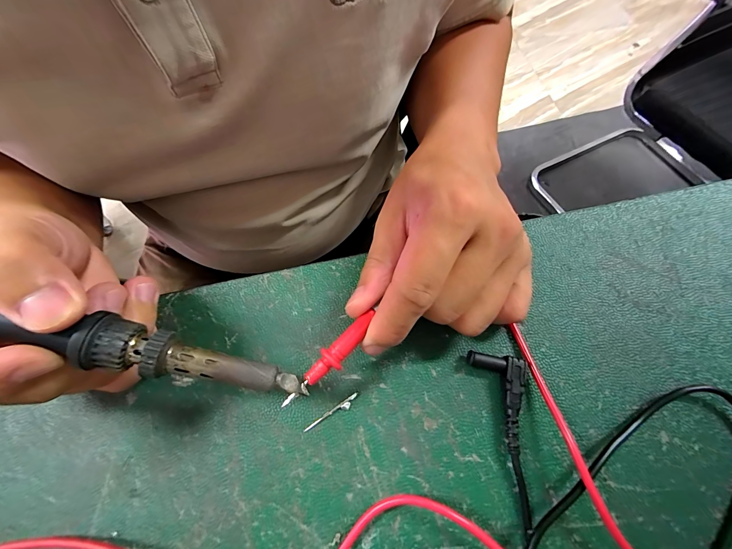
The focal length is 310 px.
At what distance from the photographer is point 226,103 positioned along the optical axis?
0.188m

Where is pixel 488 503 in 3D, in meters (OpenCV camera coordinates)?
(0.058, 0.109, 0.147)

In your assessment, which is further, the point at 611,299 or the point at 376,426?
the point at 611,299

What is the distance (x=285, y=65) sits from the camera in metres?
0.179

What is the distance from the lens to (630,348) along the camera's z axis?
6.73 inches

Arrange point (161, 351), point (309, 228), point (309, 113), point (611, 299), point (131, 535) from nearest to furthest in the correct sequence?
point (161, 351) → point (131, 535) → point (611, 299) → point (309, 113) → point (309, 228)

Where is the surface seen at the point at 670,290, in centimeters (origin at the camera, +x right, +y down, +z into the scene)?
(18.1, 1.0, 18.3)

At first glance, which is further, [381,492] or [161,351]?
[381,492]

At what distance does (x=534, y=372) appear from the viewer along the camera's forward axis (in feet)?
0.531

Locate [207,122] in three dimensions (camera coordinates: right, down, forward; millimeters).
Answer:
(-100, -96, 194)

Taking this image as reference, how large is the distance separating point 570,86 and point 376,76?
156.5 centimetres

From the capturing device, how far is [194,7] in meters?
0.148

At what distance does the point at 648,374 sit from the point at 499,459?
95 millimetres

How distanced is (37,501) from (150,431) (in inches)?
2.29

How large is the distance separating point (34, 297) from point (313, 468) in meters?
0.136

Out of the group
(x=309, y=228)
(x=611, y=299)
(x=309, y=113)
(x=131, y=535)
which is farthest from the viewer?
(x=309, y=228)

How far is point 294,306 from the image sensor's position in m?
0.188

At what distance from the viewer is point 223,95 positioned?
18.5cm

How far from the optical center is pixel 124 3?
0.442ft

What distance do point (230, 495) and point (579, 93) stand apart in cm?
170.1

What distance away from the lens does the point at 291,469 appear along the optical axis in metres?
0.155

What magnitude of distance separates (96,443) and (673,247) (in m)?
0.354
